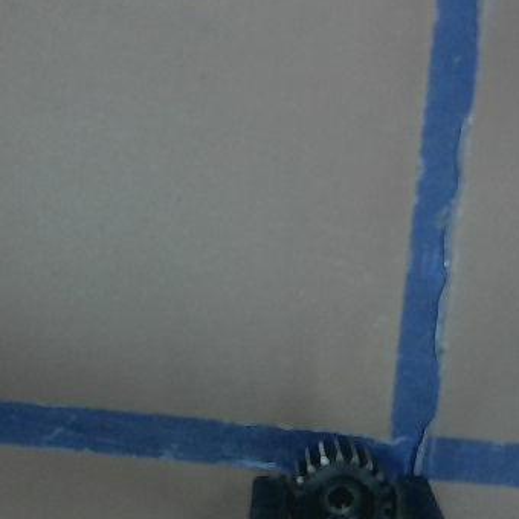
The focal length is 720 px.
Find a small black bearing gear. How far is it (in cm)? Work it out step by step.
Location: (344, 495)
Endpoints: (293, 495), (393, 495)
Span in pixels = 393 − 293 = 100 px
Actual span ≈ 2.1 cm
Distance from the camera = focal length × actual span ÷ span in pixels = 720 × 2.1 ÷ 100 = 15.1 cm
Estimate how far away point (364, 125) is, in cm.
14.7
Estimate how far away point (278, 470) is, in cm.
15.9
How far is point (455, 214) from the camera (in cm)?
15.0
